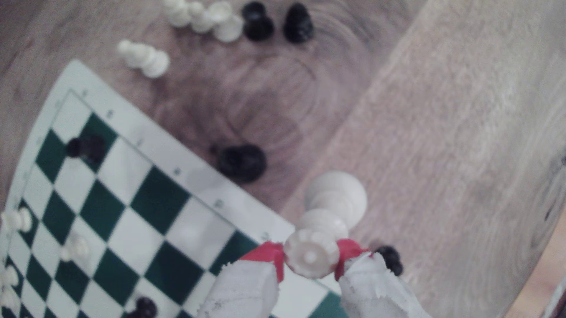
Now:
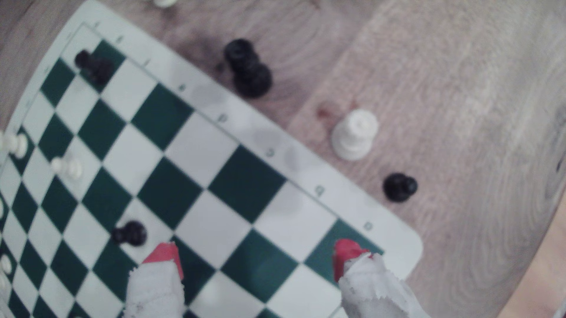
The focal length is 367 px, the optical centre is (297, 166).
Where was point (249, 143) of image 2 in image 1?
[245, 228]
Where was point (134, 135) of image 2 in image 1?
[135, 219]
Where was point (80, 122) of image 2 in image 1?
[80, 202]
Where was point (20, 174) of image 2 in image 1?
[29, 247]
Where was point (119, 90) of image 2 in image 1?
[115, 171]
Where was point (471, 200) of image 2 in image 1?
[458, 262]
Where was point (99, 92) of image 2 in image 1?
[95, 171]
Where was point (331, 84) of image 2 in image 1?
[324, 164]
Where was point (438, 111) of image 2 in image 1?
[430, 182]
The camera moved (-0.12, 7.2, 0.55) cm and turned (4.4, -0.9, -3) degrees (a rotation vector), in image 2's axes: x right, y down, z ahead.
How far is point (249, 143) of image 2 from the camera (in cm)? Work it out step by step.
Match in image 1: (245, 228)
Lens distortion: small
With the camera's turn undone = (245, 228) rotated by (-4.4, 0.9, 3) degrees = (246, 255)
Shift in y = 255 - 143 = 112 px
Pixels from centre = 255 - 166 = 89 px
Depth = (focal length * move down - pixels from centre * move ahead) / shift = (367 * 7.2 - 89 * 0.55) / 112 = (2642.4 - 48.95) / 112 = 2593.45 / 112 = 23.2 cm
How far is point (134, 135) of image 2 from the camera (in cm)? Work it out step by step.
Match in image 1: (135, 219)
Lens distortion: too large to triangulate
Estimated depth ≈ 23.2 cm
